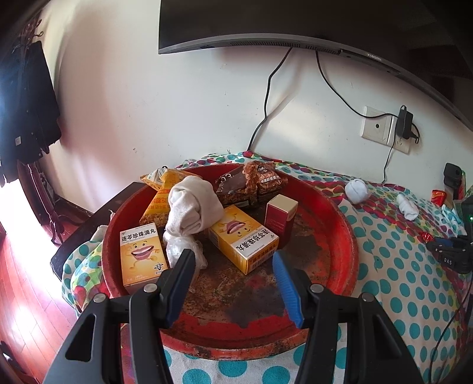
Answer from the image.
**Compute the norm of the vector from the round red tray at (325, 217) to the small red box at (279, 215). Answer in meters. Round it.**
0.11

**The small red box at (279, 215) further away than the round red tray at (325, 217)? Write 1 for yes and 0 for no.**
0

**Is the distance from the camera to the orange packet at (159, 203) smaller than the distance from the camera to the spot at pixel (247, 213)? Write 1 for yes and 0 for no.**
1

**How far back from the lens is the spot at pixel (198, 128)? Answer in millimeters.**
493

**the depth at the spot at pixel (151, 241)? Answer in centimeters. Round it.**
19

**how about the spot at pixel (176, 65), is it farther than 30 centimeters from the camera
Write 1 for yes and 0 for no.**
1

